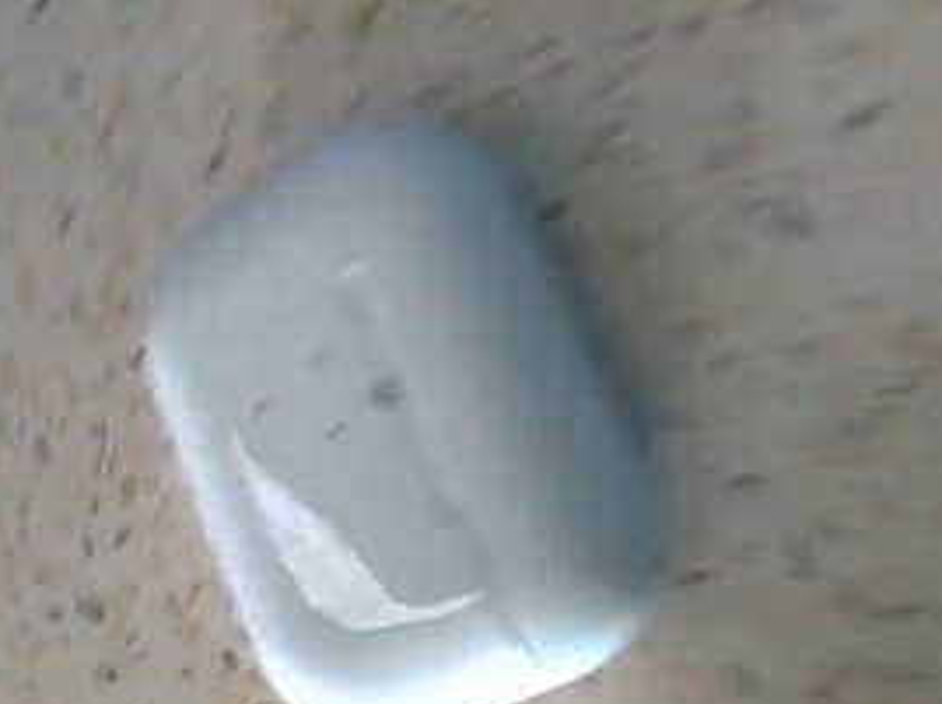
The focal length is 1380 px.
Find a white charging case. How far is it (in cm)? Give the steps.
Location: (411, 446)
Edge pixels: (288, 169), (517, 703)
Apparent size = sqrt((517 - 288)^2 + (703 - 169)^2) = 581 px
Actual size: about 5.8 cm
Depth = focal length * actual size / apparent size = 1380 * 5.8 / 581 = 13.8 cm
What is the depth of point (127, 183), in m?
0.17
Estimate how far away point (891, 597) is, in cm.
13.1
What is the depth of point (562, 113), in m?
0.15
